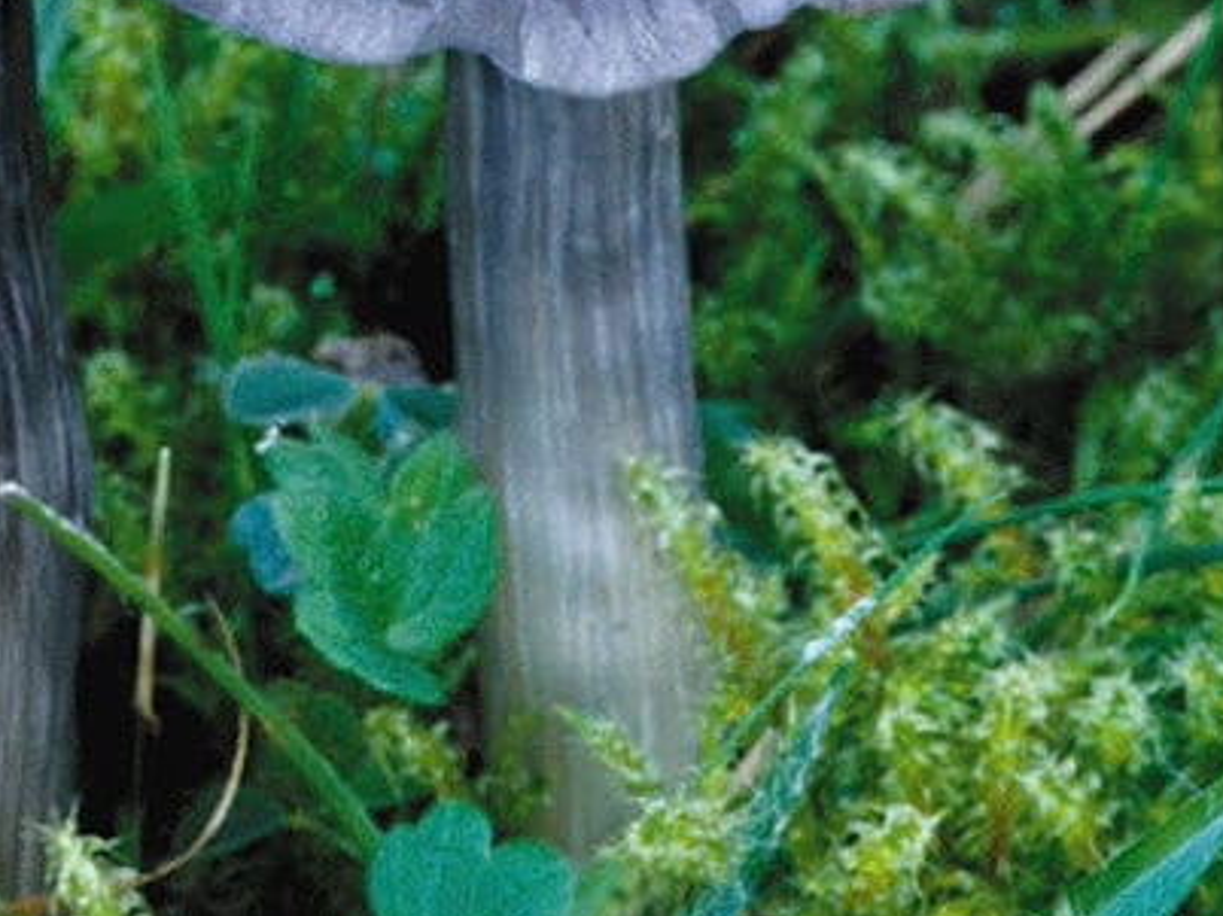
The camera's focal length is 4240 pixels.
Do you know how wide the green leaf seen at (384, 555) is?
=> Around 1 centimeter.
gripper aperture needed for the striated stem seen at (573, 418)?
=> Around 1 centimeter.
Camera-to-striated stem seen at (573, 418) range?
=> Around 21 centimeters.
